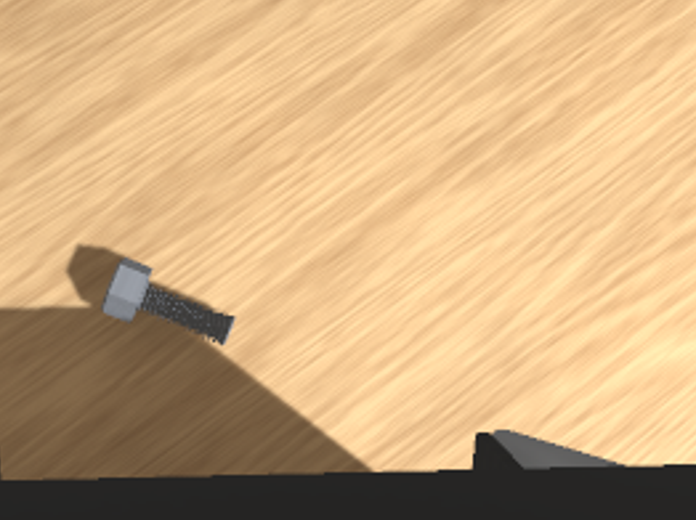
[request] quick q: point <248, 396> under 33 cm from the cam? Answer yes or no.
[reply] yes
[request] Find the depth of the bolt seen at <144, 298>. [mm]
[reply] about 182 mm
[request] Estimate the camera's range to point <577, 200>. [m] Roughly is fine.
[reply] about 0.23 m
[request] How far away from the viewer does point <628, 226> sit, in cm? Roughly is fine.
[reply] about 23 cm
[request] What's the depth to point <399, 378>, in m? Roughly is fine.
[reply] about 0.20 m
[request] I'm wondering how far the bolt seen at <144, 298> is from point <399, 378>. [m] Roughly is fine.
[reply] about 0.07 m
